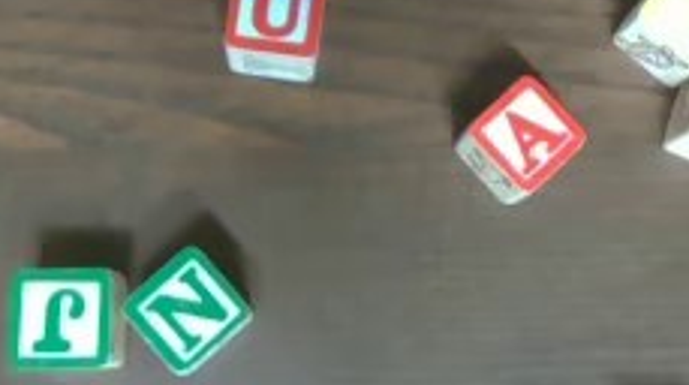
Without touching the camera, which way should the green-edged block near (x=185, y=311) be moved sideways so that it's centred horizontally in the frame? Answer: Right
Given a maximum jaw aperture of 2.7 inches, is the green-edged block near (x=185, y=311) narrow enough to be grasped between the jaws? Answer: Yep
